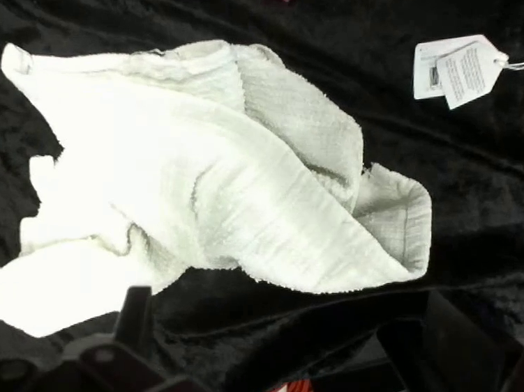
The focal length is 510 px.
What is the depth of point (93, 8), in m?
0.30
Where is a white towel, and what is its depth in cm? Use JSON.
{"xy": [198, 169], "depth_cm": 28.7}
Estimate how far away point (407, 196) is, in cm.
31.5
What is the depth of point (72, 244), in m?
0.31
